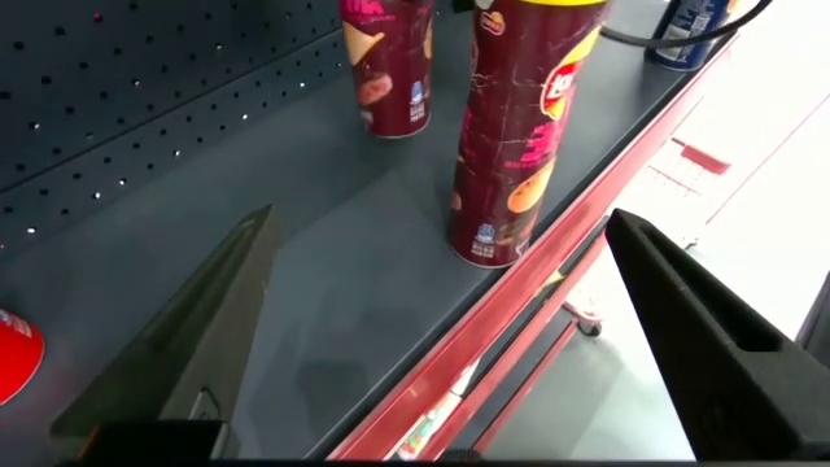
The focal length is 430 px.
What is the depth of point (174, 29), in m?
0.335
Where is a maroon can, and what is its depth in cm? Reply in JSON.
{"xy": [387, 25], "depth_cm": 30.4}
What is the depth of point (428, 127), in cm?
43.0
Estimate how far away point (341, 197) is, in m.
0.373
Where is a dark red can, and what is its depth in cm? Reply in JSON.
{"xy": [537, 34], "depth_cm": 18.6}
